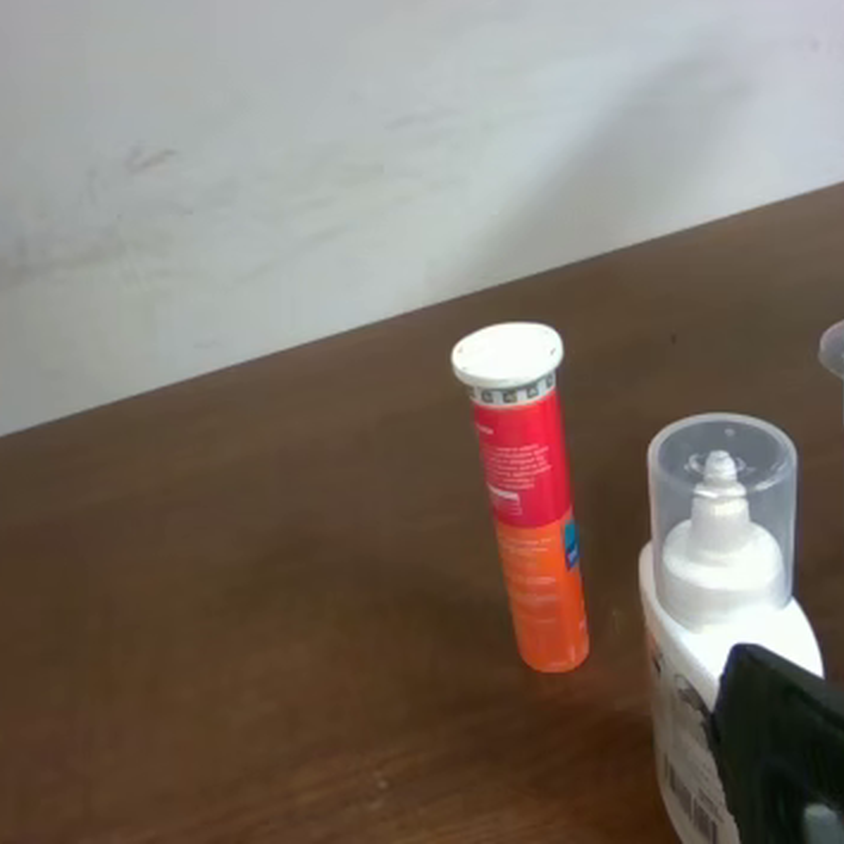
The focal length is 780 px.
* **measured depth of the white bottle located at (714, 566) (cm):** 17.8
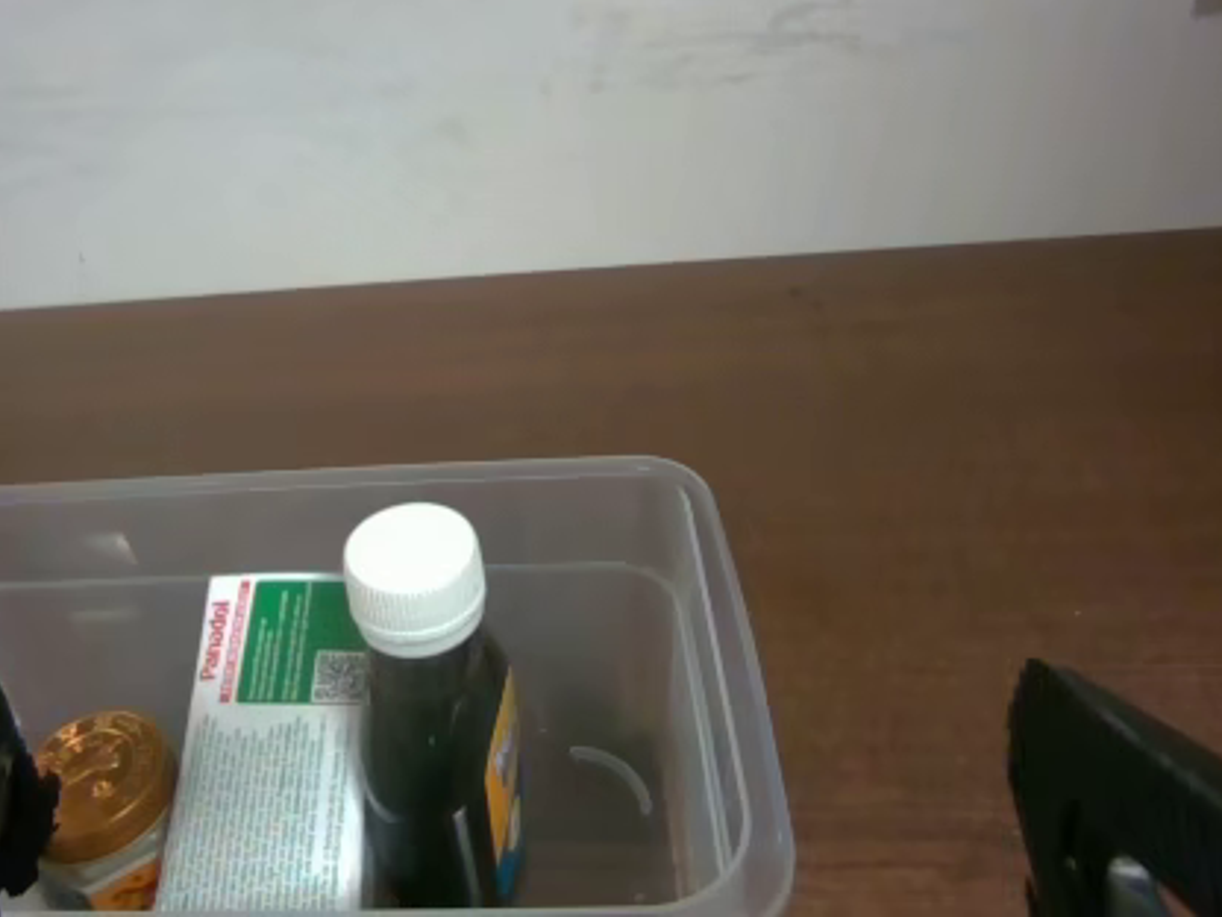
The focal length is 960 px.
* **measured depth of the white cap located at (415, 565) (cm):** 20.5
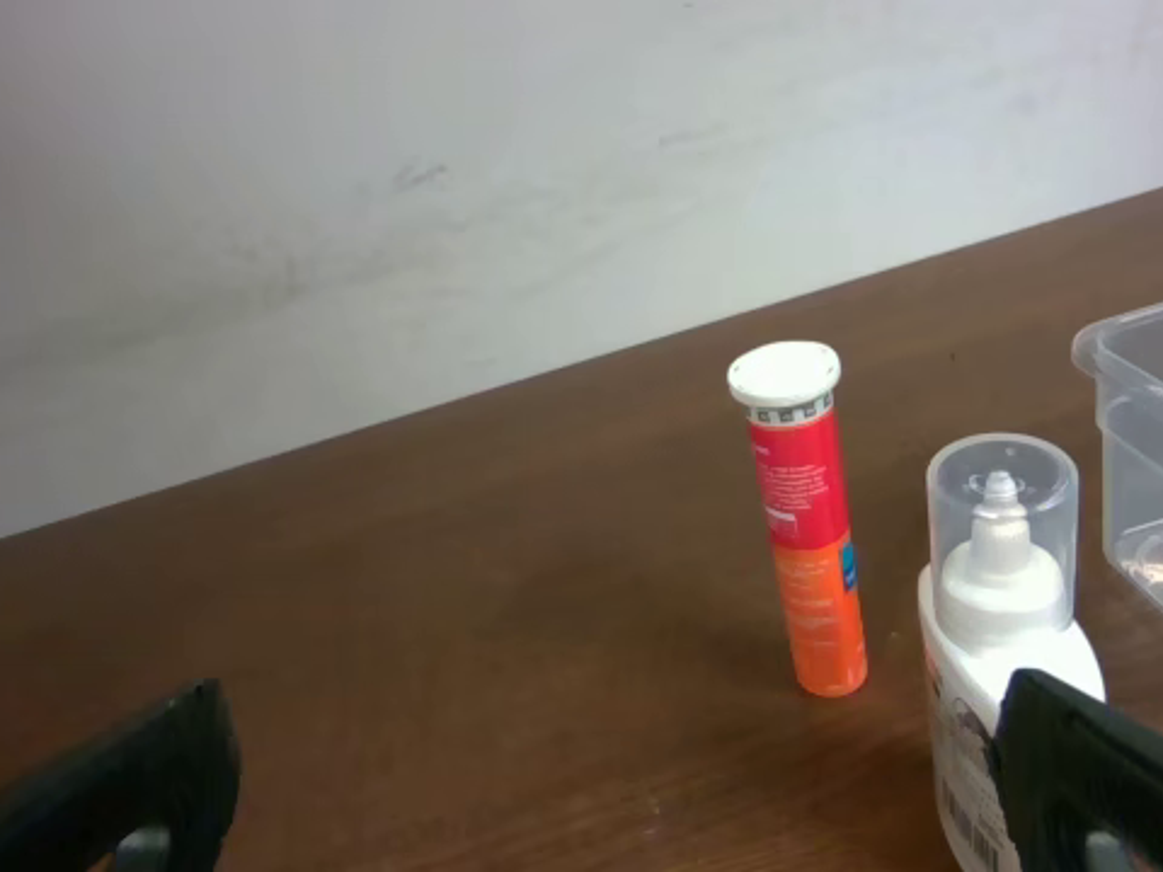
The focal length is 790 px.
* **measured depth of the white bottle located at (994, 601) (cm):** 17.8
